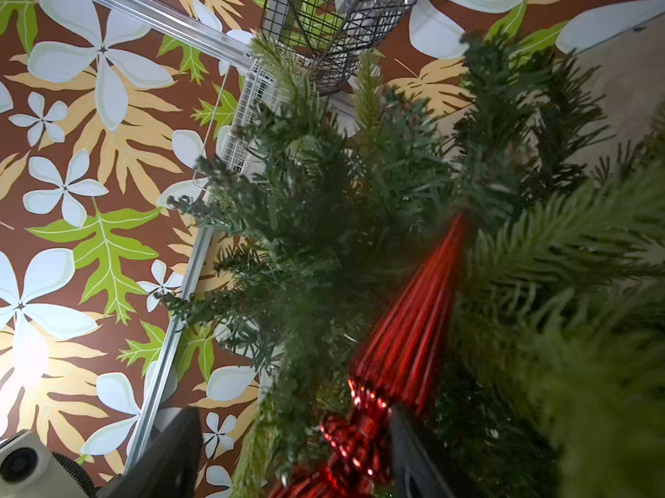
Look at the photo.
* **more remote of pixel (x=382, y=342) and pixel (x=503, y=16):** pixel (x=503, y=16)
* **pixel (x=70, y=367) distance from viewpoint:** 583 mm
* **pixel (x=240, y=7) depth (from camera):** 537 mm
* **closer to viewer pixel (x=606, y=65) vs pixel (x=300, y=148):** pixel (x=300, y=148)
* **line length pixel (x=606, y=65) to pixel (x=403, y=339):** 493 mm
